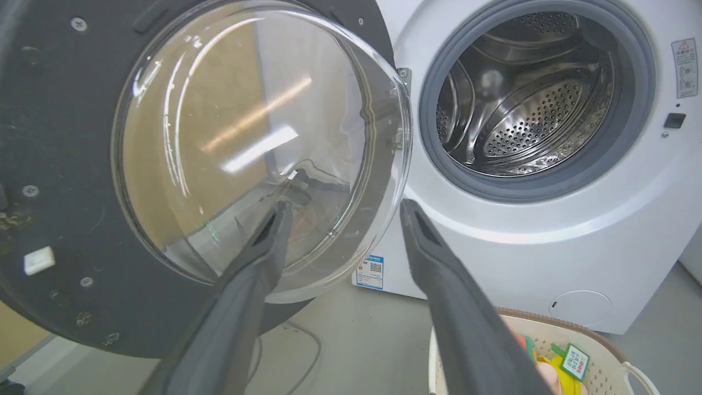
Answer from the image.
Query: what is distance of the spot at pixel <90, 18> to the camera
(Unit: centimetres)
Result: It's roughly 16.1 centimetres from the lens.
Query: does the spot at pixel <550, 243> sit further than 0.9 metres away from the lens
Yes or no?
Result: No
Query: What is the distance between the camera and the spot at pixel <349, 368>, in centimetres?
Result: Roughly 57.8 centimetres.
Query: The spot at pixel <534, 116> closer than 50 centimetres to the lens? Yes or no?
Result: No
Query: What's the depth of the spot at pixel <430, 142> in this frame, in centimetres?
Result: The spot at pixel <430, 142> sits about 50.3 centimetres away.
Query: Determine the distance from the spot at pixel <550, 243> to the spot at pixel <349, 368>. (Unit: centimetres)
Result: That's roughly 47.0 centimetres.
